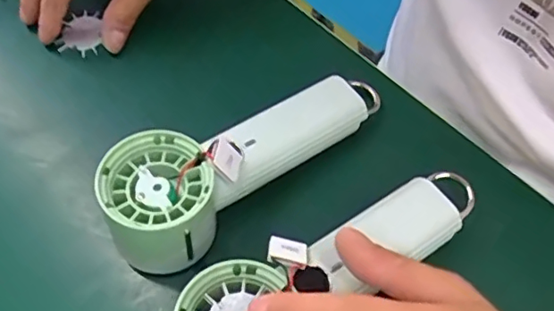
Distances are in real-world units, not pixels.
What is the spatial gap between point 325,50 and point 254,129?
11.3 centimetres

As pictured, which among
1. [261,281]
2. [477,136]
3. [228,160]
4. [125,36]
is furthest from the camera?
[125,36]

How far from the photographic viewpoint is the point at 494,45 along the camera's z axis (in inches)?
12.80

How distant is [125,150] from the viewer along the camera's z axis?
0.312 m

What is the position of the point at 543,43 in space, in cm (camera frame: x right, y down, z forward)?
(14.7, -6.2, 30.9)

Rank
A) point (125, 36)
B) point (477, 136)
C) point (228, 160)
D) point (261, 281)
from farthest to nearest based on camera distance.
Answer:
point (125, 36), point (477, 136), point (228, 160), point (261, 281)

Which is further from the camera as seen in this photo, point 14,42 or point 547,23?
point 14,42

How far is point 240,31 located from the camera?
43.0 centimetres

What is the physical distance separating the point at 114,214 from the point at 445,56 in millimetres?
246

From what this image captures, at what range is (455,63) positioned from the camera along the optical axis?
0.386 metres

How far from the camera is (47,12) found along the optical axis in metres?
0.411

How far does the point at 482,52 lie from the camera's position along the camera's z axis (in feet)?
1.085

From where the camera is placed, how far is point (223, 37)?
0.431m

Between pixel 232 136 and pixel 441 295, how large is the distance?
6.16 inches

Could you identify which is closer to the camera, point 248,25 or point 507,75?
point 507,75

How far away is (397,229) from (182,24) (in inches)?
9.01

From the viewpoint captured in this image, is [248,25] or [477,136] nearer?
[477,136]

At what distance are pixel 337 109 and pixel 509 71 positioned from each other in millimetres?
106

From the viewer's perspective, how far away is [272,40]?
1.412 ft

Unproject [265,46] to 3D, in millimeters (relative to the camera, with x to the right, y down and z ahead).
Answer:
(-9, -84, 431)

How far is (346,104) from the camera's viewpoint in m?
0.368

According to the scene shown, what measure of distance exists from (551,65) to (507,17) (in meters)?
0.036

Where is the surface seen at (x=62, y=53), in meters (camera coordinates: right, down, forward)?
(-0.165, -0.078, 0.429)
